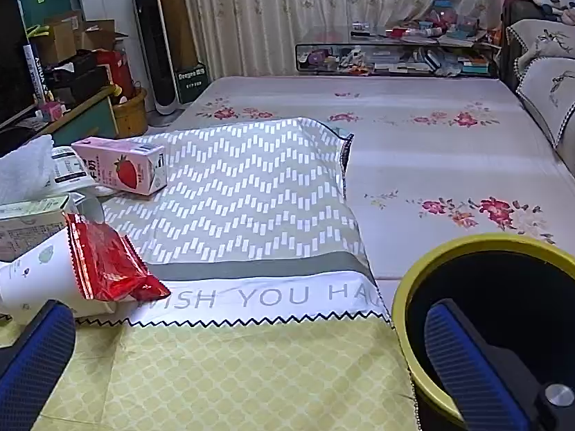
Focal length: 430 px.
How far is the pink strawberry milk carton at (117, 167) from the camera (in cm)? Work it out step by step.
Physical size ≈ 5.7 cm
Endpoints: (114, 188), (123, 140)
Size in the image = √((123 − 114)² + (188 − 140)²) = 49 px
Depth = focal length × physical size ÷ size in the image = 430 × 5.7 ÷ 49 = 50.0 cm
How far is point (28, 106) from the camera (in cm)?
199.4
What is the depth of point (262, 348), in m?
0.28
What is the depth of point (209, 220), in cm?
42.7
